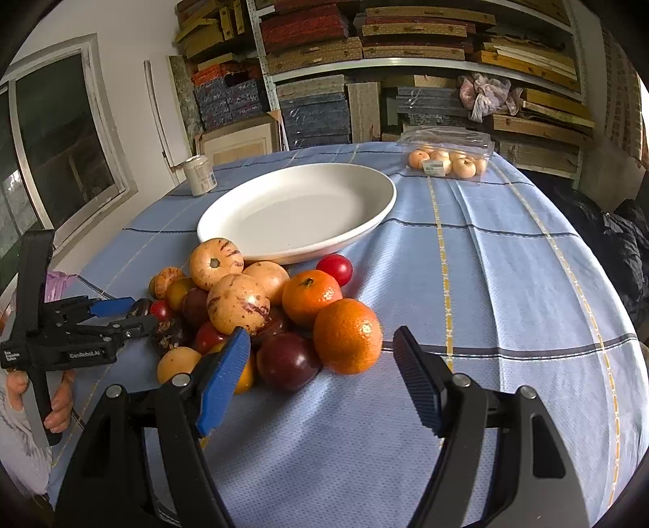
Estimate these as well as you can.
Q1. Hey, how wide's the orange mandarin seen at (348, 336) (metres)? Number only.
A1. 0.041

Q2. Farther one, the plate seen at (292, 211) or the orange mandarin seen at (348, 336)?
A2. plate

